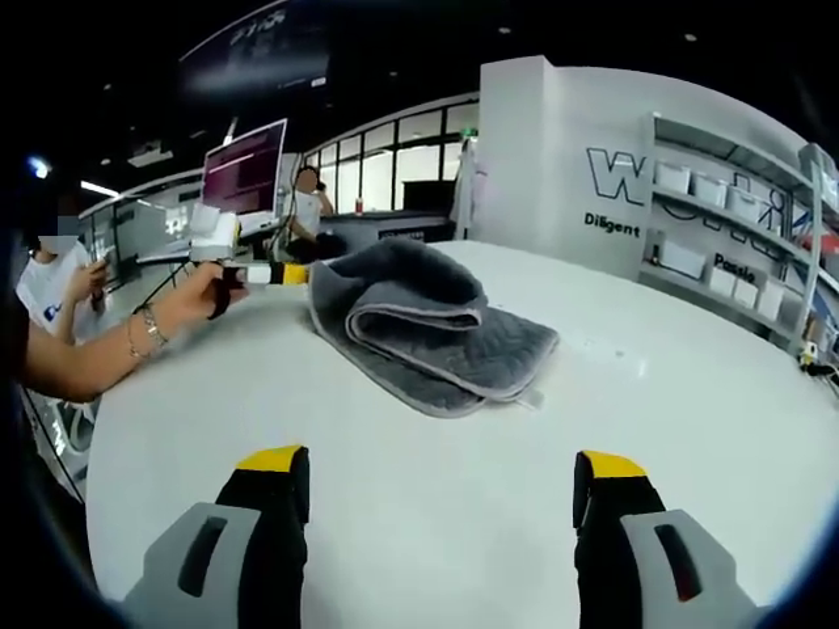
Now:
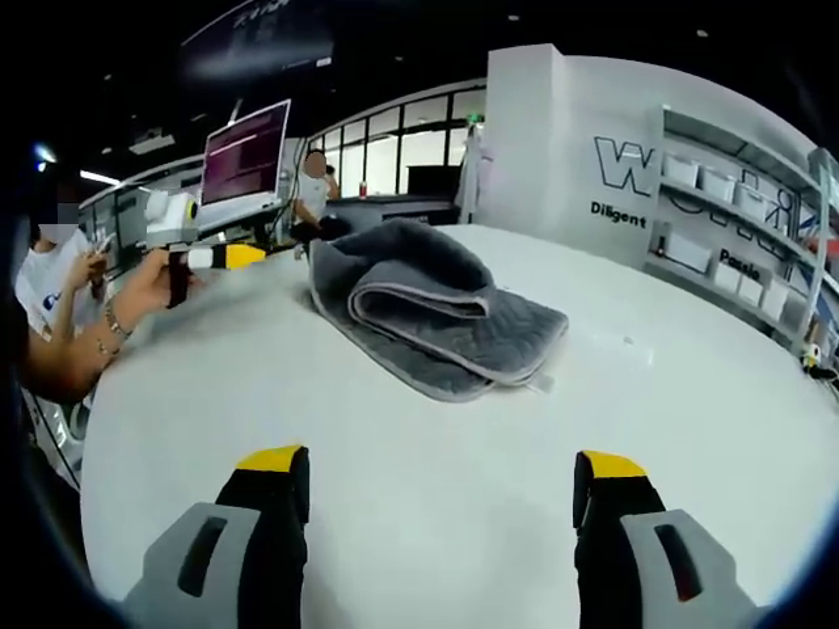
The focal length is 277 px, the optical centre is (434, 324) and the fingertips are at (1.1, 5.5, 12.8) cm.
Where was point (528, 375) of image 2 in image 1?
[519, 391]
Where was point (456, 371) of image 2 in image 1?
[450, 389]
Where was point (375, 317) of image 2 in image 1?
[372, 337]
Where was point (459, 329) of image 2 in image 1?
[452, 348]
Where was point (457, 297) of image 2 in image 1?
[450, 311]
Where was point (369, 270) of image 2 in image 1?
[365, 291]
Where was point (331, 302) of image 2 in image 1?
[329, 322]
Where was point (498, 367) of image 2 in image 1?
[490, 384]
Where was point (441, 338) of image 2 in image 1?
[435, 357]
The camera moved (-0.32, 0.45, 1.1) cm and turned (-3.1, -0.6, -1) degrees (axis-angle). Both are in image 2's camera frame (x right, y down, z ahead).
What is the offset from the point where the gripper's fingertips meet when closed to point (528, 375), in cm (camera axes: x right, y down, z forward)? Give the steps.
Same point in image 1: (519, 391)
Lens distortion: small
Without the rotation = (519, 391) rotated by (3.1, 0.6, 1) degrees = (520, 377)
Shift in x = 520 - 528 = -8 px, too small to triangulate
Depth by eye ≈ 22.7 cm
Right of the camera ≈ 8.2 cm
Down from the camera ≈ 4.5 cm
From the fingertips = (right, down, depth) - fingertips = (8.2, 4.5, 22.7) - (1.1, 5.5, 12.8) = (7.1, -1.0, 9.9) cm
If I closed now, would that point be between the fingertips? no
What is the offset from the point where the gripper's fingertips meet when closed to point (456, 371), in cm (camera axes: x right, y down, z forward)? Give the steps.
Same point in image 1: (450, 389)
Lens distortion: small
Without the rotation = (450, 389) rotated by (3.1, 0.6, 1) degrees = (452, 374)
Shift in x = 452 - 456 = -4 px, too small to triangulate
Depth by eye ≈ 22.7 cm
Right of the camera = (x - centre x) · depth / focal length = (456 - 434) · 22.7 / 277 = 1.8 cm
Down from the camera = (y - centre y) · depth / focal length = (371 - 324) · 22.7 / 277 = 3.9 cm
From the fingertips = (right, down, depth) - fingertips = (1.8, 3.9, 22.7) - (1.1, 5.5, 12.8) = (0.7, -1.6, 9.9) cm
If I closed now, would that point be between the fingertips? no
